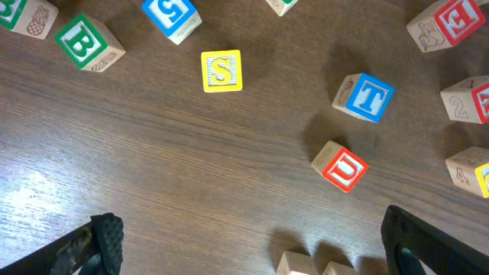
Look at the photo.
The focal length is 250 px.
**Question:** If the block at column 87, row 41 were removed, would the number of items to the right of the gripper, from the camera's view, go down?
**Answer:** No.

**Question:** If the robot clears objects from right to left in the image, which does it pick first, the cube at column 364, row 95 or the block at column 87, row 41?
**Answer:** The cube.

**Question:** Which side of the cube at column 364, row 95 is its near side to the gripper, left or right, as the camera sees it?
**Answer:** Left.

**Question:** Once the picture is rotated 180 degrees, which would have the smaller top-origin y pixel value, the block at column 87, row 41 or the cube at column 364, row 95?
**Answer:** The cube.

